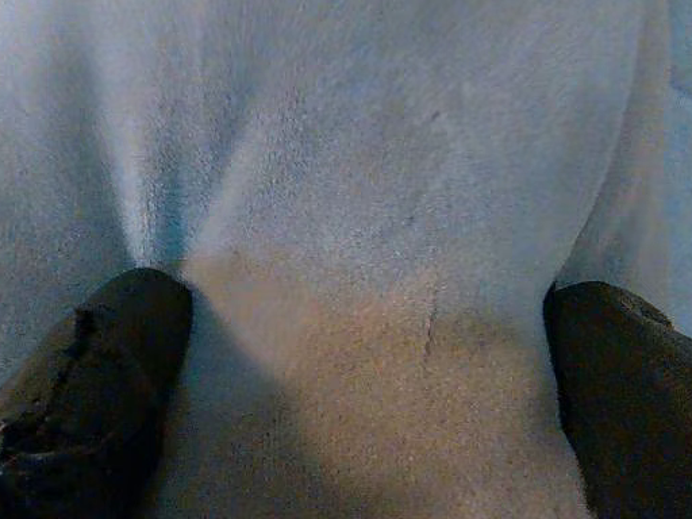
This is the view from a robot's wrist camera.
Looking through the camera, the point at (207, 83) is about 0.086 meters away.
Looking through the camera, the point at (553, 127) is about 0.086 meters away.
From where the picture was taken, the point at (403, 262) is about 0.087 meters away.
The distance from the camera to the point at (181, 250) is 0.094 meters.
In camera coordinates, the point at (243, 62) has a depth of 0.084 meters.
